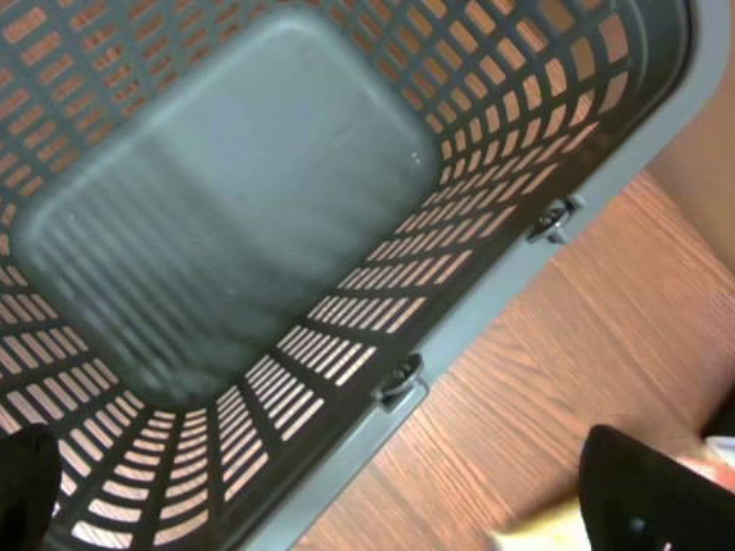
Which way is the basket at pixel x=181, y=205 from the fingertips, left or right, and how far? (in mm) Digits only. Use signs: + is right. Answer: -116
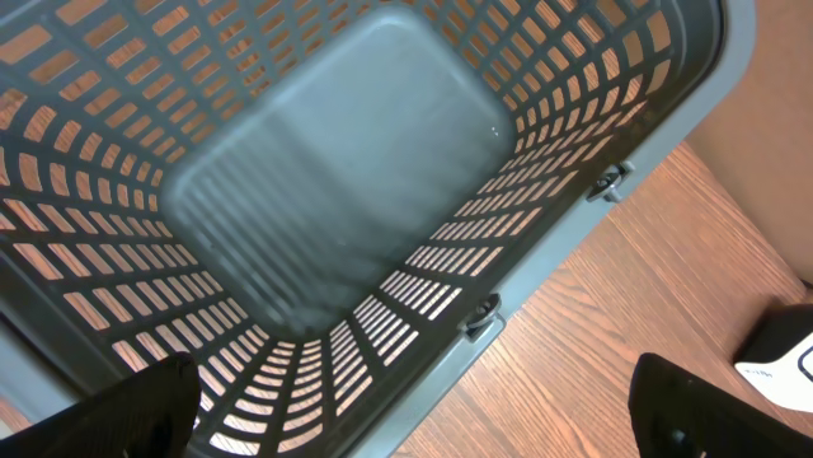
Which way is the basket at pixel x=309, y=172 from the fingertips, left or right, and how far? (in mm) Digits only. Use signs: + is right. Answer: -107
